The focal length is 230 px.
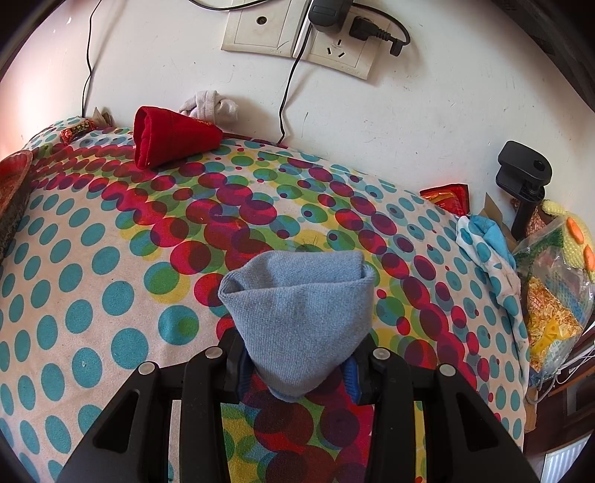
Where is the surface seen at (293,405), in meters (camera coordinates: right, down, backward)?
(-0.002, 0.079, -0.100)

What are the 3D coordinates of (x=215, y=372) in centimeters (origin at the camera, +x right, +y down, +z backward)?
(-2.8, 4.2, -6.9)

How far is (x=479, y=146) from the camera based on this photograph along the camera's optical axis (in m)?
0.211

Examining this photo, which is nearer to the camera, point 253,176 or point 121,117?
point 253,176

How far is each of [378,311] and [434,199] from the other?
226mm

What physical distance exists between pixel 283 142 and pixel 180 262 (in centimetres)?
20.4

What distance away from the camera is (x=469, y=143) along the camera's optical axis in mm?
213

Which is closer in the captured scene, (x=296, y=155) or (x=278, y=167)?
(x=278, y=167)

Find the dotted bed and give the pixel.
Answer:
[93,260]

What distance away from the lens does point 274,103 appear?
22.9cm

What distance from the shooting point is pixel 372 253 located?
0.607ft

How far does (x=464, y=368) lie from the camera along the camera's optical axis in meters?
0.130

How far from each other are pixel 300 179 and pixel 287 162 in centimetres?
3.3

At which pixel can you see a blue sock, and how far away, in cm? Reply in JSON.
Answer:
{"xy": [298, 312], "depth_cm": 6.7}

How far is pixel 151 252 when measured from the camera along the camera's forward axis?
0.135 metres

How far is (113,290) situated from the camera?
0.110m

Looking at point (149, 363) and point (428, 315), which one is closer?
point (149, 363)

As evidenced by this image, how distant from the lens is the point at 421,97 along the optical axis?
19.1 cm
